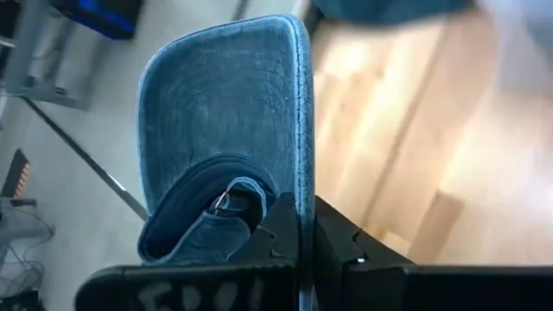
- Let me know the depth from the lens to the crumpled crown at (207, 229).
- roughly 168mm
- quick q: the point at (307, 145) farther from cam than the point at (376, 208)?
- no
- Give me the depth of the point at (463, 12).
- roughly 267mm
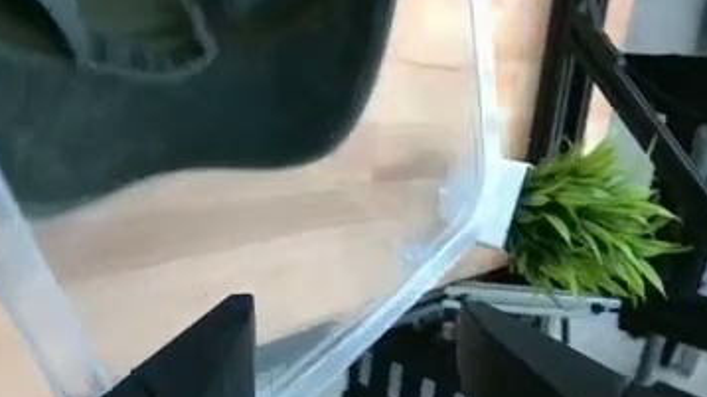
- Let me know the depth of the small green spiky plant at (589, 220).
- roughly 520mm
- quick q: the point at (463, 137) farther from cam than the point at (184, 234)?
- yes
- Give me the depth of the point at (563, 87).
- roughly 606mm
